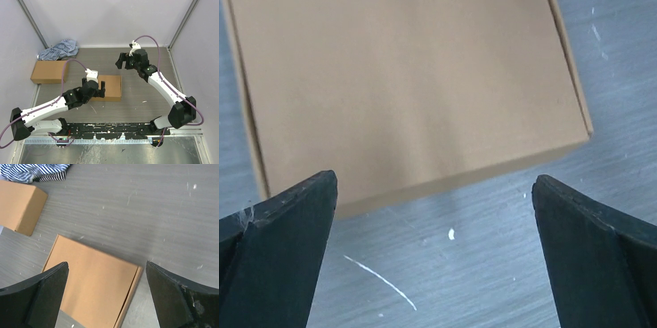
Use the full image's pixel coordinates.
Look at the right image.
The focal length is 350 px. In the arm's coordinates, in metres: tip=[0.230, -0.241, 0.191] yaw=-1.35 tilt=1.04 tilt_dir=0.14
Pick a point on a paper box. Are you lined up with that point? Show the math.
Paper box: at (405, 73)
Going straight down, the gripper lands at: (410, 182)
Offset right in the image ≈ -0.006 m
Offset up in the image ≈ 0.083 m
Image right, in the arm's axes = (cos(yaw), sin(yaw)) = (cos(-1.35), sin(-1.35)) = (0.219, -0.976)
Image up, in the arm's axes = (-sin(yaw), cos(yaw)) = (0.976, 0.219)
Move = offset right * image right + offset up * image up = -0.006 * (0.219, -0.976) + 0.083 * (0.976, 0.219) = (0.080, 0.024) m
Goal = tip + move = (0.230, -0.241) + (0.080, 0.024) = (0.310, -0.217) m
Distance to move = sqrt(0.080^2 + 0.024^2) = 0.084 m
Lined up (within 0.02 m)? 0.084 >= 0.02, so no
